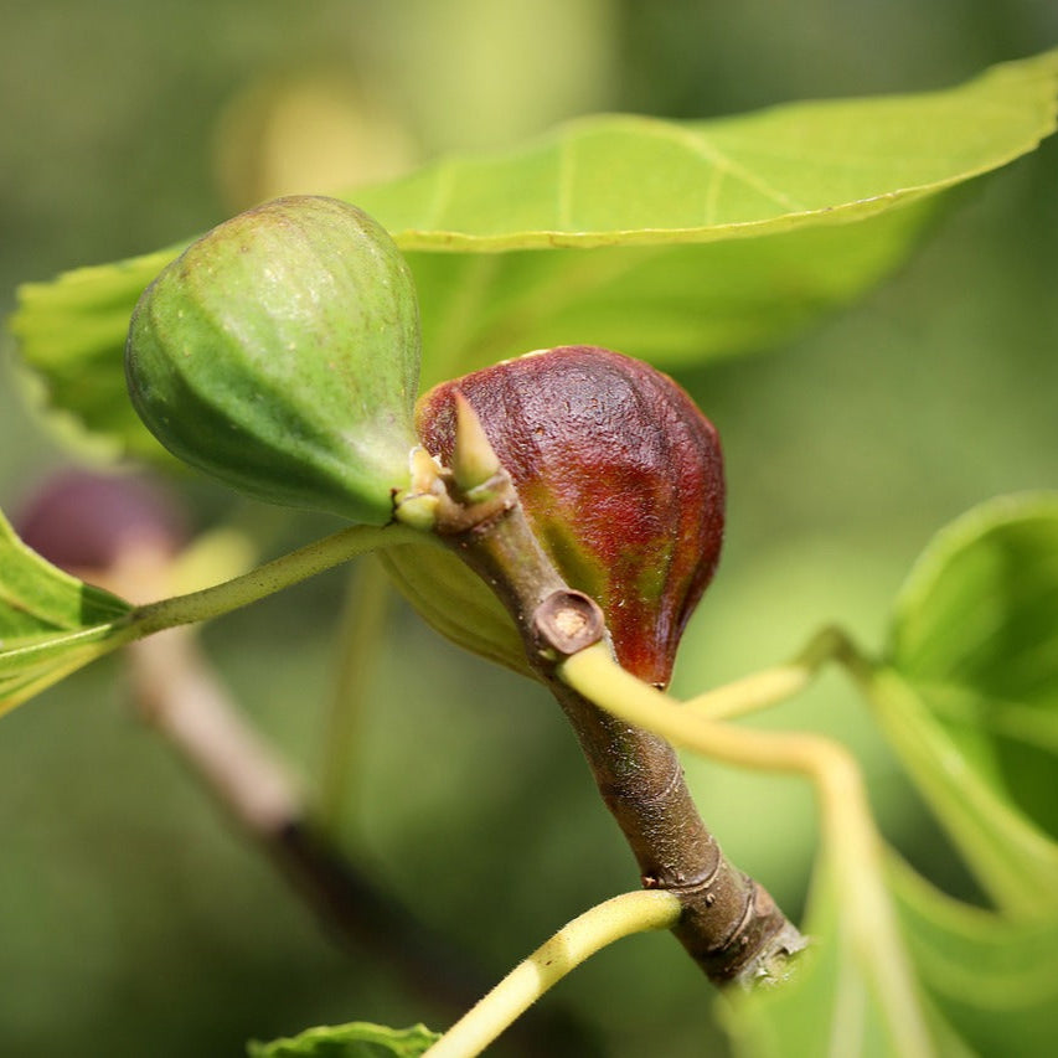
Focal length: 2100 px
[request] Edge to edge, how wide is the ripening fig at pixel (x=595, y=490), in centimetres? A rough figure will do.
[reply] 4 centimetres
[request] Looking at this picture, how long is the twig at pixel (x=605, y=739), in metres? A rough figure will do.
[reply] 0.08 metres
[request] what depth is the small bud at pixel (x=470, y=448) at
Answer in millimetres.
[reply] 260 millimetres
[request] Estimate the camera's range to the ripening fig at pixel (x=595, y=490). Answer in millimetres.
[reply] 279 millimetres
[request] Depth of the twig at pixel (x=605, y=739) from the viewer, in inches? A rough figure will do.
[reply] 11 inches
